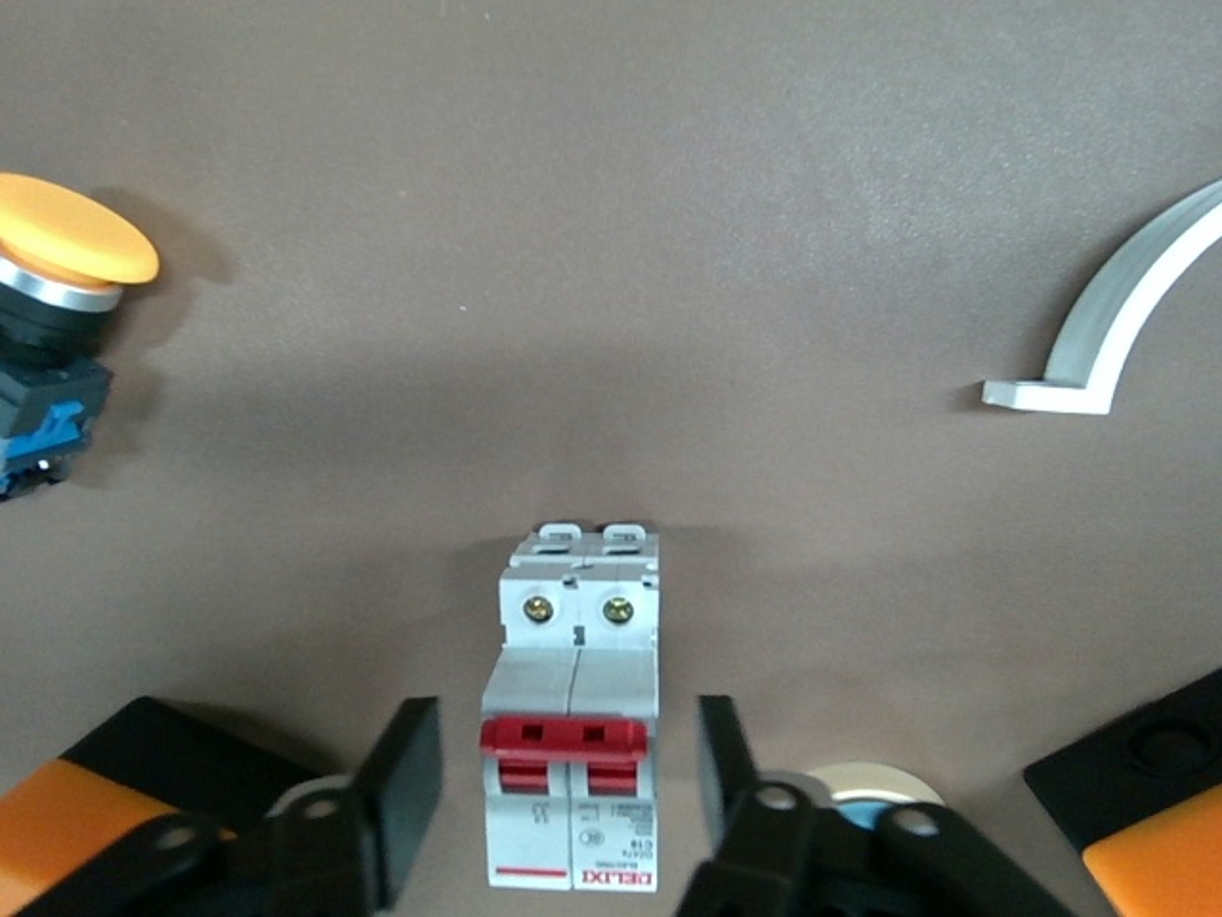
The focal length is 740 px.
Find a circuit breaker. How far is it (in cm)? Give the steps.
Pixel: (569, 698)
Endpoints: (482, 706), (658, 708)
Apparent span = sqrt((658 - 482)^2 + (708 - 706)^2) = 176 px
True span: about 3.5 cm
Depth = focal length * true span / apparent span = 740 * 3.5 / 176 = 14.7 cm
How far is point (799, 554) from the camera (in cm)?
20.3
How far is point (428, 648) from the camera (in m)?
0.216
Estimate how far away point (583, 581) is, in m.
0.165
